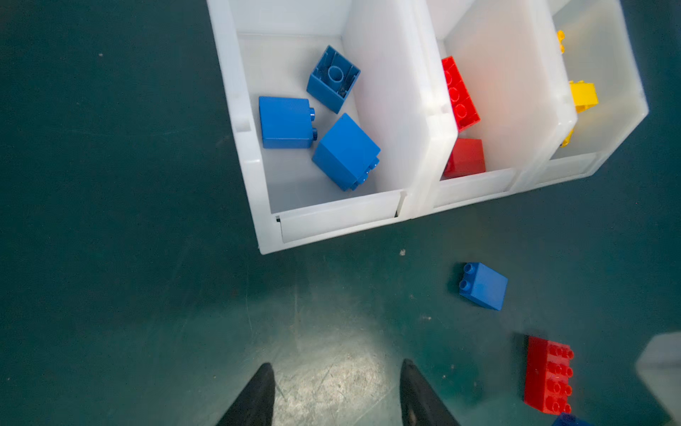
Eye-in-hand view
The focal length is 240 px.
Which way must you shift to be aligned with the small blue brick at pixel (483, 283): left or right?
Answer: right
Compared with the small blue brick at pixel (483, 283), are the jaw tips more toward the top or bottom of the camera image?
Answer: bottom
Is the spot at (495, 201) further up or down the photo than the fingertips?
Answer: up
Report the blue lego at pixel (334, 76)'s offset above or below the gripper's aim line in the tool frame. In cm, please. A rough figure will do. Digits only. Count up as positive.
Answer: 10
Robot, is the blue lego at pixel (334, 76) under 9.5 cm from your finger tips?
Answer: nope
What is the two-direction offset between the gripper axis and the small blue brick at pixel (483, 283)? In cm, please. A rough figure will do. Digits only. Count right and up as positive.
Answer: (14, -6)
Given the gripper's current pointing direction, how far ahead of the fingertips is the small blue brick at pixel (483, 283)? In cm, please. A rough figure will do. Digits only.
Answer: 12
